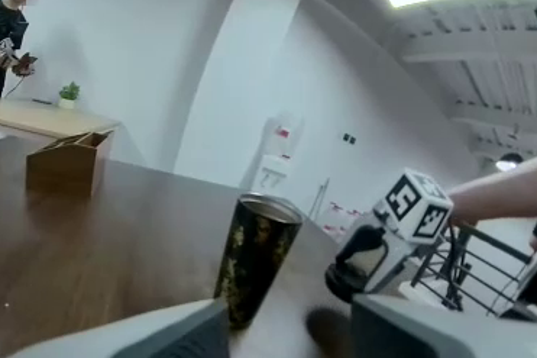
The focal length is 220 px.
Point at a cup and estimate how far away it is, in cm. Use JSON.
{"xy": [255, 257], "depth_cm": 23.5}
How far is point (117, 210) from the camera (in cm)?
41.0
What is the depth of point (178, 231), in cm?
44.2
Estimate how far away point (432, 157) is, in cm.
332.9
